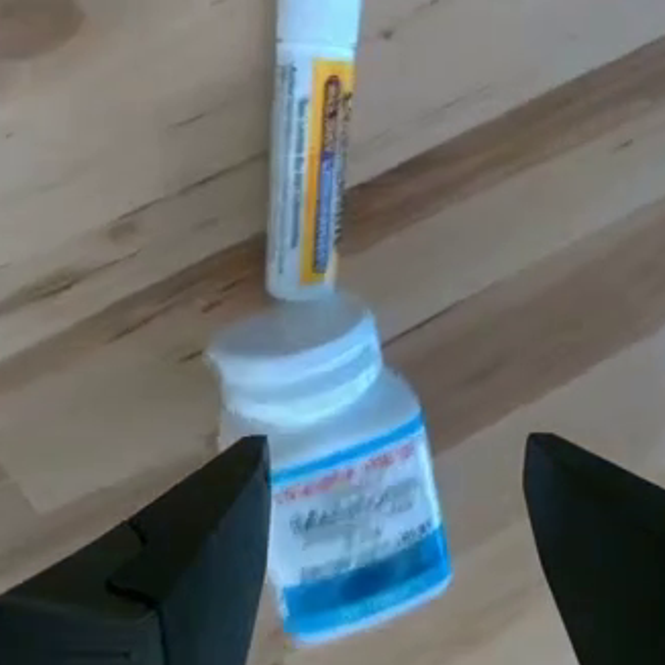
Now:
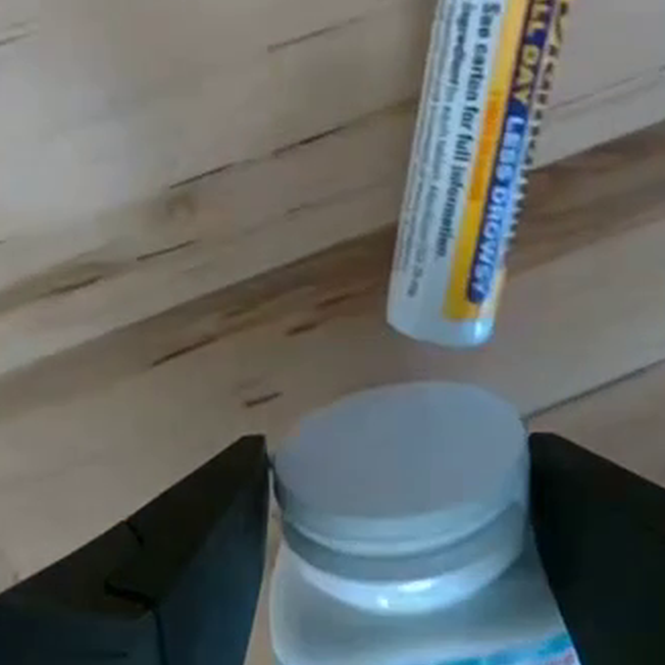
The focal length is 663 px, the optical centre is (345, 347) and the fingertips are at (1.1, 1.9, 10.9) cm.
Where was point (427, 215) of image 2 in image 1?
[282, 223]
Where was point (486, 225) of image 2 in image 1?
[318, 226]
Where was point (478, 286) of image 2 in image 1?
[319, 263]
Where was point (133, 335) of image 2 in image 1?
[99, 320]
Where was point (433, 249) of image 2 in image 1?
[289, 244]
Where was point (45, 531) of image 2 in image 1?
[47, 465]
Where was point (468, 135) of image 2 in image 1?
[300, 174]
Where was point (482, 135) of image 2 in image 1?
[308, 173]
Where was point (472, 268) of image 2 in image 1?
[314, 253]
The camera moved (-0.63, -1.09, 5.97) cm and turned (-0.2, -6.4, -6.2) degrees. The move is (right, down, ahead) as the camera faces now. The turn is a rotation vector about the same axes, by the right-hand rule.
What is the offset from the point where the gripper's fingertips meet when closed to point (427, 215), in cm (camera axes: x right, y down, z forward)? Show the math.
Same point in image 1: (282, 223)
Lens distortion: small
With the camera's turn undone = (282, 223) rotated by (0.2, 6.4, 6.2) degrees = (370, 219)
Shift in x = 370 - 427 = -57 px
Pixels from centre = 370 - 345 = 25 px
Depth = (focal length · move right - pixels from centre · move ahead) / shift = (663 · (-0.63) - 25 · 5.97) / (-57) = (-417.69 - 149.25) / (-57) = -566.94 / (-57) = 9.9 cm
Right of the camera = (x - centre x) · depth / focal length = (427 - 345) · 9.9 / 663 = 1.2 cm
Down from the camera = (y - centre y) · depth / focal length = (215 - 347) · 9.9 / 663 = -2.0 cm
Offset = (right, down, depth) - fingertips = (1.2, -2.0, 9.9) - (1.1, 1.9, 10.9) = (0.1, -3.9, -1.0) cm
Would the fingertips close on that exact spot? no
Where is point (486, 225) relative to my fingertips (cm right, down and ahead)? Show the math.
Same point in image 1: (318, 226)
Lens distortion: small
With the camera's turn undone = (318, 226) rotated by (0.2, 6.4, 6.2) degrees = (405, 225)
Shift in x = 405 - 486 = -81 px
Pixels from centre = 405 - 345 = 60 px
Depth = (focal length · move right - pixels from centre · move ahead) / shift = (663 · (-0.63) - 60 · 5.97) / (-81) = (-417.69 - 358.2) / (-81) = -775.89 / (-81) = 9.6 cm
Right of the camera = (x - centre x) · depth / focal length = (486 - 345) · 9.6 / 663 = 2.0 cm
Down from the camera = (y - centre y) · depth / focal length = (225 - 347) · 9.6 / 663 = -1.8 cm
Offset = (right, down, depth) - fingertips = (2.0, -1.8, 9.6) - (1.1, 1.9, 10.9) = (0.9, -3.7, -1.3) cm
Would the fingertips close on that exact spot? no
